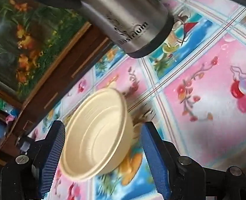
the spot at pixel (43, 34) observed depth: 1101 millimetres.
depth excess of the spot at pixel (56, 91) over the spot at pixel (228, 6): 1102 millimetres.
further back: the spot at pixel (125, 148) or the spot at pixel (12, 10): The spot at pixel (12, 10).
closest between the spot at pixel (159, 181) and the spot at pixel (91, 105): The spot at pixel (159, 181).
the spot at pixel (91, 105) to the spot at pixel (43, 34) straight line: 1037 millimetres.
